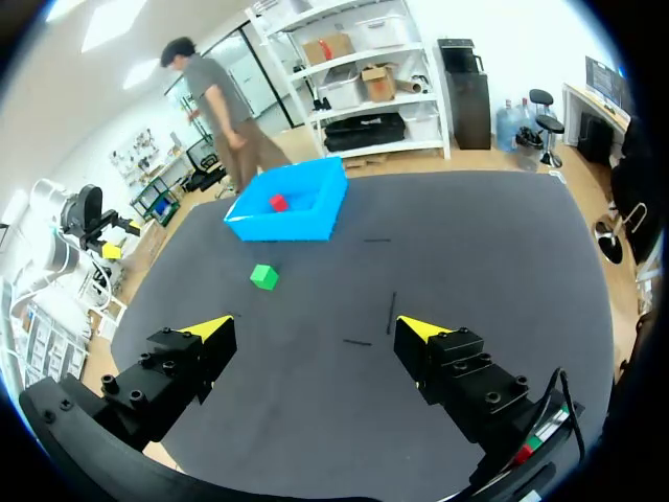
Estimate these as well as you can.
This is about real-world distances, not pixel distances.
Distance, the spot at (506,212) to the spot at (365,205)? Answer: 26.3 centimetres
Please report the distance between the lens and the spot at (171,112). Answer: 327.4 centimetres
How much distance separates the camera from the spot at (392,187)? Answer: 41.1 centimetres
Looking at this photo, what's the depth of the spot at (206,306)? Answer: 39.5 centimetres
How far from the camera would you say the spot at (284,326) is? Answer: 30.6 centimetres
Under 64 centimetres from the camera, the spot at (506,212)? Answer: yes
